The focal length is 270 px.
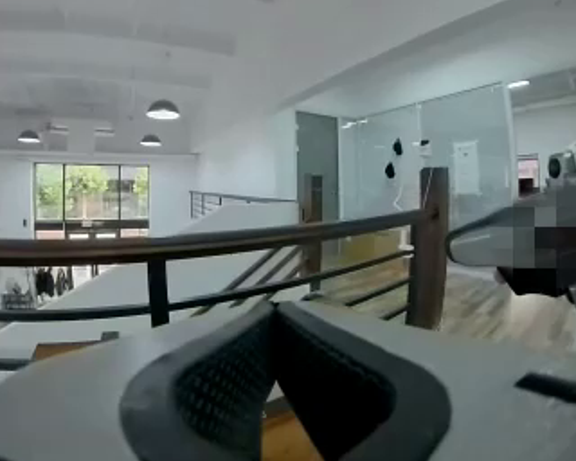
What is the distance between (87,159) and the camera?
17.110 feet

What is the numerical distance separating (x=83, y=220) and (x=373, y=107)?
6655 millimetres

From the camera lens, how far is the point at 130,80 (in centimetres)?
426.8

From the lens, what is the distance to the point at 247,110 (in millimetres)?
3885

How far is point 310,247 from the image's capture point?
10.149 feet

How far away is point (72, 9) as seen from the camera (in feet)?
7.84

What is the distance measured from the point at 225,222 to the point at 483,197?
319.0 cm

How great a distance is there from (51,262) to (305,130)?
4.07 m

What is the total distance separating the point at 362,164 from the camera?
4.79 m

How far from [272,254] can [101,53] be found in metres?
4.66

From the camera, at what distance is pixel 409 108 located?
379.0 centimetres

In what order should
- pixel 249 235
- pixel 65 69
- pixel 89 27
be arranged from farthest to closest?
pixel 65 69 > pixel 89 27 > pixel 249 235

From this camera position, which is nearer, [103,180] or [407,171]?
[407,171]

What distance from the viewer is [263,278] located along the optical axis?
280.2cm

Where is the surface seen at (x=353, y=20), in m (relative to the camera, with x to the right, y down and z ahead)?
(0.619, -1.814, 1.914)

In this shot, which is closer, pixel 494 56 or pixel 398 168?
pixel 494 56

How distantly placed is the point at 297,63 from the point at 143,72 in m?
3.60

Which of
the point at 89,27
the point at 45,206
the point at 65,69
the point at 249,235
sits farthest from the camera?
the point at 45,206

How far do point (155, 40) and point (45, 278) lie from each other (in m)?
7.36

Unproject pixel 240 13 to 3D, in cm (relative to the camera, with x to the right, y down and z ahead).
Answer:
(-69.9, -323.4, 321.1)

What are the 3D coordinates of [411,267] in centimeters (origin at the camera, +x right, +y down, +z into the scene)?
(77.9, 25.2, 169.2)

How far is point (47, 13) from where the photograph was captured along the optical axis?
2.28 m

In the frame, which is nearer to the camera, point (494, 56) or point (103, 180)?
point (494, 56)
